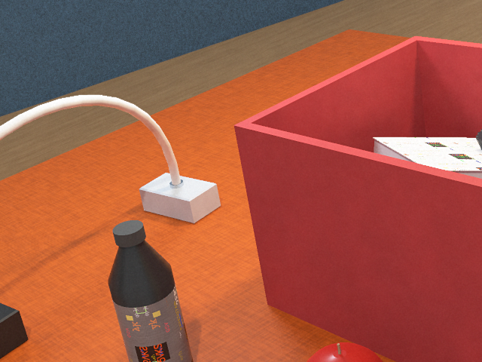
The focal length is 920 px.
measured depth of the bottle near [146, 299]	878 millimetres
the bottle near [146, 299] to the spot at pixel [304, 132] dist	263 millimetres
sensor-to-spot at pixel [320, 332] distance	971 millimetres
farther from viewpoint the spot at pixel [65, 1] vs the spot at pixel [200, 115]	The spot at pixel [65, 1]
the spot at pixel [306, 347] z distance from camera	952 millimetres
